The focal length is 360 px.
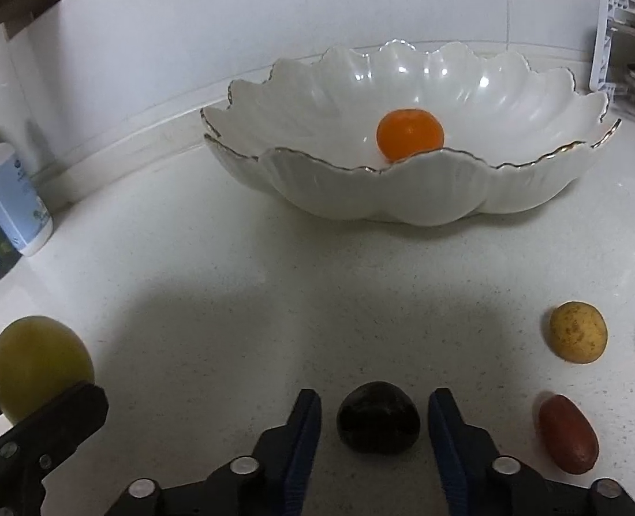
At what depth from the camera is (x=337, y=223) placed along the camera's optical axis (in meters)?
0.217

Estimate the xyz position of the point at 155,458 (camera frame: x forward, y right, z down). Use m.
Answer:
(0.129, -0.076, 0.085)

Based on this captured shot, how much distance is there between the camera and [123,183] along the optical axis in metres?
0.362

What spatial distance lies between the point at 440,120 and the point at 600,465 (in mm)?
289

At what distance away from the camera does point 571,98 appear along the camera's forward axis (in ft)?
0.655

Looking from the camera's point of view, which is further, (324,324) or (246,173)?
(246,173)

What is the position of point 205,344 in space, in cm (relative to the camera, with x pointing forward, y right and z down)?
(17.0, -5.7, 4.2)

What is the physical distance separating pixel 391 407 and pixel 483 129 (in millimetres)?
252

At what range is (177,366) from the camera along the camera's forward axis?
0.163 m

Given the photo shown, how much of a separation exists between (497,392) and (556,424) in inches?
1.14

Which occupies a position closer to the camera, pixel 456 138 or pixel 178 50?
pixel 456 138

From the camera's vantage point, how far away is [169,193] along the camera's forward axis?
307 millimetres

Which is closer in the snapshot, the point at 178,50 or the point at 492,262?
the point at 492,262

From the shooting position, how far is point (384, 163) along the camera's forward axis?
0.808ft

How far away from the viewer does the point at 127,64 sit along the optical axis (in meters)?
0.310

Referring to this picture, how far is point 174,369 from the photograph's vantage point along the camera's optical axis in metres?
0.163

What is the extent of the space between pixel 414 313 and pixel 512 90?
0.788ft
